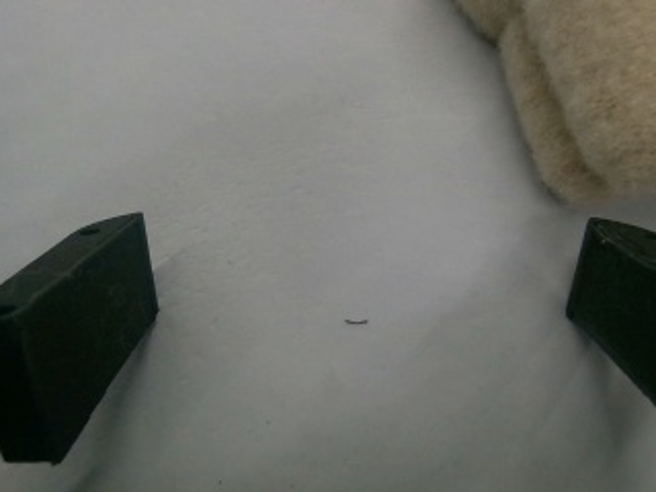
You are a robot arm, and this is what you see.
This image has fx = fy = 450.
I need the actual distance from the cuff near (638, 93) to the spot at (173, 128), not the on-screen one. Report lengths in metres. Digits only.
0.10
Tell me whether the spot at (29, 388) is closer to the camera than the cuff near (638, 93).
Yes.
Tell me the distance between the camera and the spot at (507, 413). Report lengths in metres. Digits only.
0.09
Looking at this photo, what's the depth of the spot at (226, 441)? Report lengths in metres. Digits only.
0.09
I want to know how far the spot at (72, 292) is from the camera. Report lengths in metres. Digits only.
0.07
